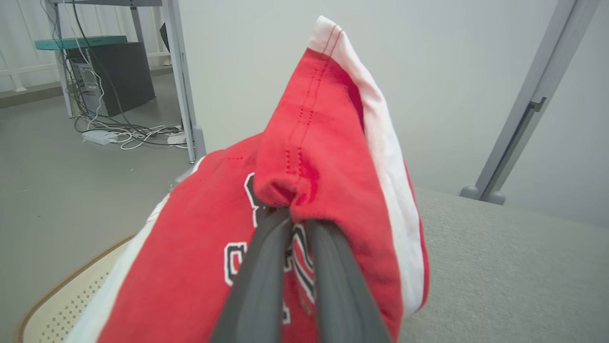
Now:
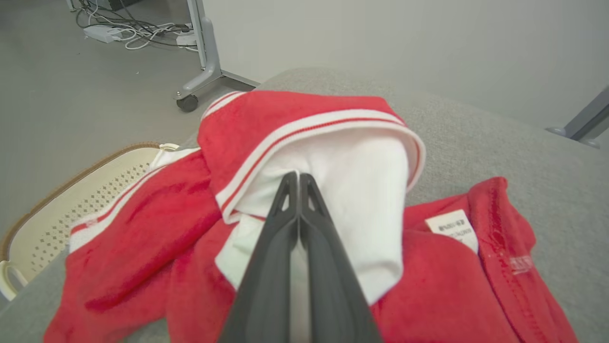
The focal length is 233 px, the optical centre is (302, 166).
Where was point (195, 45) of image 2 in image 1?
[184, 144]
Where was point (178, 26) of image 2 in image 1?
[169, 129]
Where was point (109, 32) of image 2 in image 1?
[106, 136]
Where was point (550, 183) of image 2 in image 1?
[426, 224]
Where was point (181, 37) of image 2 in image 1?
[171, 138]
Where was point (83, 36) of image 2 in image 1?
[81, 139]
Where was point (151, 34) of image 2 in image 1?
[145, 136]
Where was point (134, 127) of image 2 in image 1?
[126, 218]
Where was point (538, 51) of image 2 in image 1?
[437, 136]
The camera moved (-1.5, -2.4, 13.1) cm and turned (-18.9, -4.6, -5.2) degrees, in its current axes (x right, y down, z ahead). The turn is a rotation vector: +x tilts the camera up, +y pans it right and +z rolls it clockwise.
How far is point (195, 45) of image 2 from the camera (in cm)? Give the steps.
In image 1: (184, 144)
Lens distortion: small
With the camera's turn undone = (184, 144) rotated by (18.9, 4.6, 5.2) degrees = (203, 52)
Disparity in x = 203 - 195 = 8 px, too small to triangulate
Depth by eye: about 112.1 cm
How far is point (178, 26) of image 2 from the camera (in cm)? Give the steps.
In image 1: (169, 129)
Lens distortion: small
With the camera's turn undone = (169, 129) rotated by (18.9, 4.6, 5.2) degrees = (186, 34)
Disparity in x = 186 - 178 = 8 px, too small to triangulate
Depth by eye: about 121.7 cm
